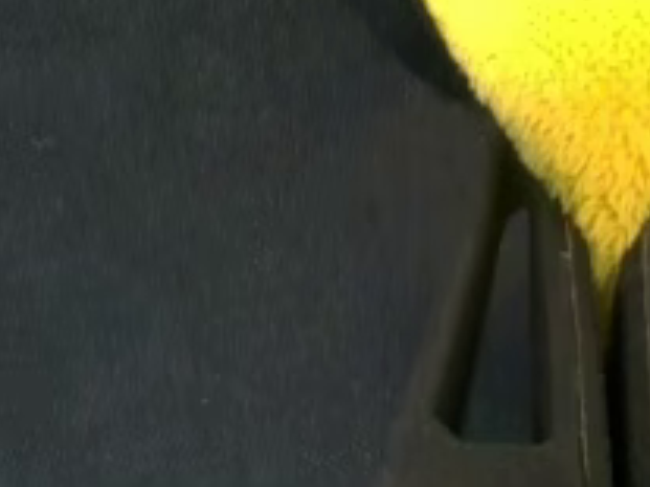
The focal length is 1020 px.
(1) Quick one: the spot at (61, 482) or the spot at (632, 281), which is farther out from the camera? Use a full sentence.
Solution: Between the spot at (632, 281) and the spot at (61, 482), the one lying at greater depth is the spot at (61, 482).
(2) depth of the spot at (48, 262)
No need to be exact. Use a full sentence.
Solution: The distance from the camera to the spot at (48, 262) is 22 cm.
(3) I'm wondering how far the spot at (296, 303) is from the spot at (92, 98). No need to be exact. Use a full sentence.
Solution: Between the spot at (92, 98) and the spot at (296, 303), the distance is 6 cm.
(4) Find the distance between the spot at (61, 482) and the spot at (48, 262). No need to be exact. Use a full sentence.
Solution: distance from the spot at (61, 482) to the spot at (48, 262) is roughly 5 cm
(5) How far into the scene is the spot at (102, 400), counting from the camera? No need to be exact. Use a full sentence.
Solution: The spot at (102, 400) lies at roughly 23 cm from the camera.
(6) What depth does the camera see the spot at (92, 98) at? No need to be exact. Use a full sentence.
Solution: From where the picture was taken, the spot at (92, 98) is about 22 cm away.
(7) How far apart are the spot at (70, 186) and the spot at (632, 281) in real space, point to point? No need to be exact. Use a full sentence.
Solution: A string stretched from the spot at (70, 186) to the spot at (632, 281) would measure 15 cm.
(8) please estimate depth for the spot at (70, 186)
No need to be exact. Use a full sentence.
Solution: The spot at (70, 186) appears at a camera distance of 22 cm.
